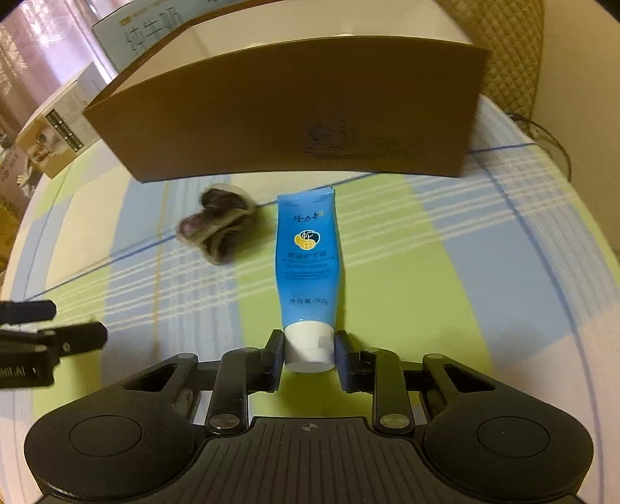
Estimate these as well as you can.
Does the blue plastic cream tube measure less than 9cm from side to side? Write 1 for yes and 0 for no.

1

